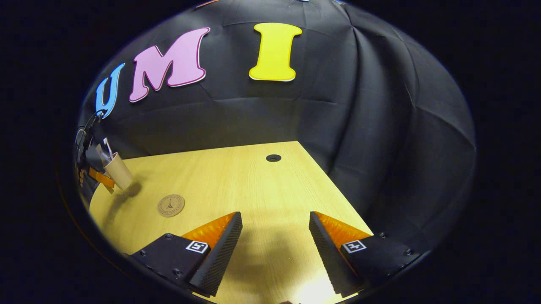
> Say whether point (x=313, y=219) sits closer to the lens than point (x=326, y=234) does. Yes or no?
No
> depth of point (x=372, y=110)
37.7 cm
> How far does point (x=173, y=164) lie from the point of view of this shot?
44.6 cm
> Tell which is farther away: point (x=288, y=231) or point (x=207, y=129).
Point (x=207, y=129)
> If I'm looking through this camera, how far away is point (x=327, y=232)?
9.4 cm
